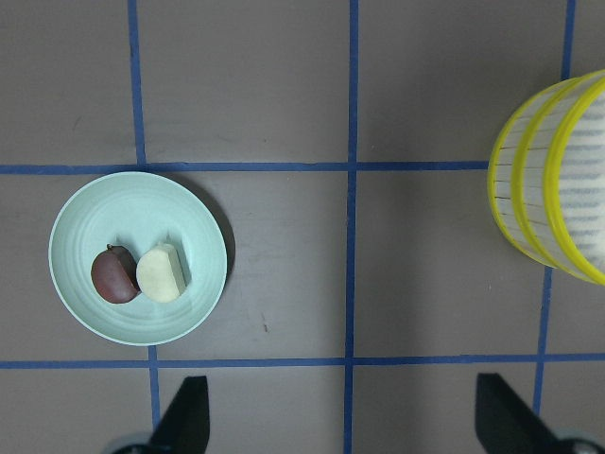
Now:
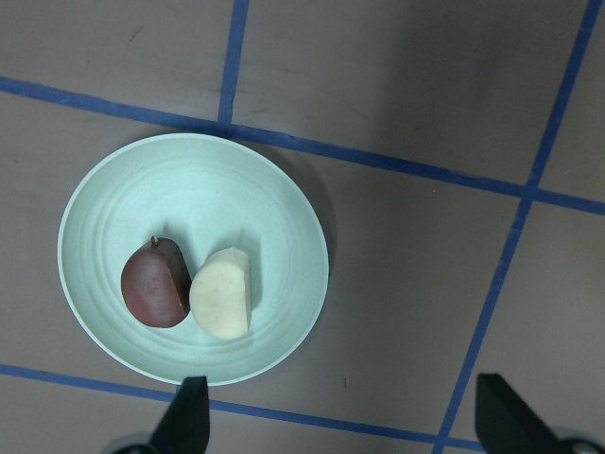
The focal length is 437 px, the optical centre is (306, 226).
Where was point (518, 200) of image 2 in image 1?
[346, 172]
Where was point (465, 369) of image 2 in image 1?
[348, 301]
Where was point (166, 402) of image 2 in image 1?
[144, 368]
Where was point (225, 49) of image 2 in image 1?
[132, 119]
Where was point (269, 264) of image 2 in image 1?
[191, 250]
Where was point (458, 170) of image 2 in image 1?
[300, 161]
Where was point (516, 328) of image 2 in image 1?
[376, 263]
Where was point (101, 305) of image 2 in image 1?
[85, 301]
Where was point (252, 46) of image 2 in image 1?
[148, 113]
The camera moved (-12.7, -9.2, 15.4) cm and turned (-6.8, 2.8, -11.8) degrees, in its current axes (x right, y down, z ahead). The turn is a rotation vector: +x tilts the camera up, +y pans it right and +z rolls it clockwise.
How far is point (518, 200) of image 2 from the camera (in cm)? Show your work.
Same point in image 1: (346, 172)
Lens distortion: small
Without the rotation = (346, 172) rotated by (6.8, -2.8, 11.8) degrees = (341, 126)
Disparity in x = 341 − 518 = -177 px
Pixels from centre = 341 − 306 = 35 px
Depth = (focal length × move right − pixels from centre × move ahead) / disparity = (437 × (-12.7) − 35 × 15.4) / (-177) = (-5549.9 − 539) / (-177) = -6088.9 / (-177) = 34.4 cm
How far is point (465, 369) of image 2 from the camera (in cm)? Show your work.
Same point in image 1: (348, 301)
Lens distortion: small
Without the rotation = (348, 301) rotated by (6.8, -2.8, 11.8) degrees = (316, 253)
Disparity in x = 316 − 465 = -149 px
Pixels from centre = 316 − 306 = 10 px
Depth = (focal length × move right − pixels from centre × move ahead) / disparity = (437 × (-12.7) − 10 × 15.4) / (-149) = (-5549.9 − 154) / (-149) = -5703.9 / (-149) = 38.3 cm
